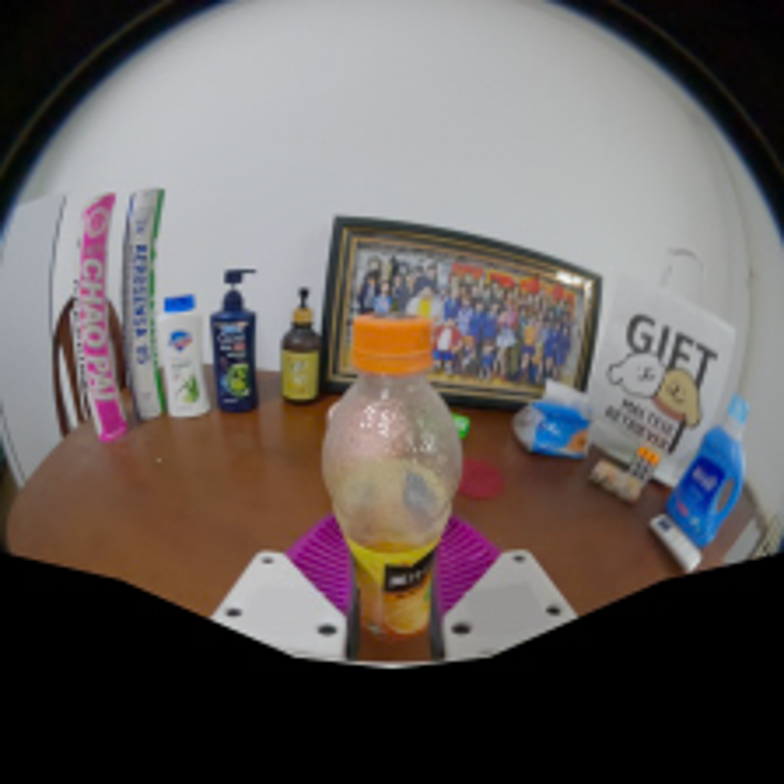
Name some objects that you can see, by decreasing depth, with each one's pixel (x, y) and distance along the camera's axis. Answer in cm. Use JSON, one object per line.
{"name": "framed group photo", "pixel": [505, 320], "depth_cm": 60.3}
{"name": "blue tissue pack", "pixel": [547, 428], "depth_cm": 48.6}
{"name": "dark blue pump bottle", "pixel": [232, 330], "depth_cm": 42.7}
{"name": "red round coaster", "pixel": [481, 481], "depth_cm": 41.4}
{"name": "white bottle with blue cap", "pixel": [180, 330], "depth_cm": 38.7}

